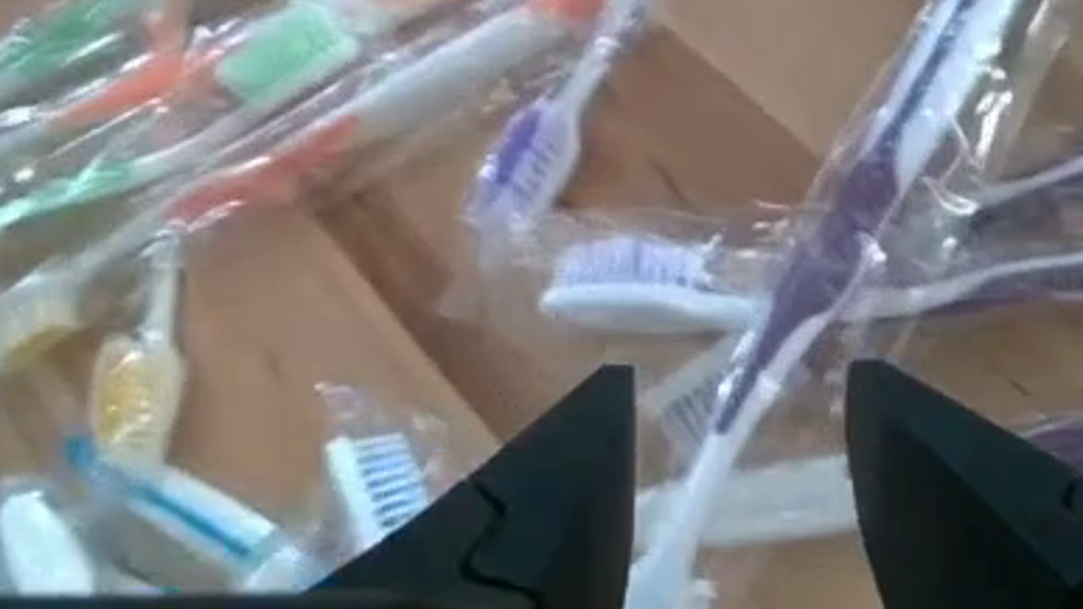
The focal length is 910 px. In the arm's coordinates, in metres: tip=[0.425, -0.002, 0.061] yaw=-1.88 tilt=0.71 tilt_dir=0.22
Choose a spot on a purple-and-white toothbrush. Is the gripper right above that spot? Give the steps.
Purple-and-white toothbrush: pixel (834, 268)
Going straight down, the gripper lands at: (862, 418)
Error right in the image ~ -0.002 m
Error up in the image ~ 0.027 m
Image right, in the arm's axes = (cos(yaw), sin(yaw)) = (cos(-1.88), sin(-1.88)) = (-0.304, -0.953)
Image up, in the arm's axes = (-sin(yaw), cos(yaw)) = (0.953, -0.304)
Move = error right * image right + error up * image up = -0.002 * (-0.304, -0.953) + 0.027 * (0.953, -0.304) = (0.026, -0.006) m
Goal = tip + move = (0.425, -0.002) + (0.026, -0.006) = (0.451, -0.008) m
Distance to move = sqrt(0.026**2 + (-0.006)**2) = 0.027 m
Lined up (within 0.02 m)? 0.027 >= 0.02, so no
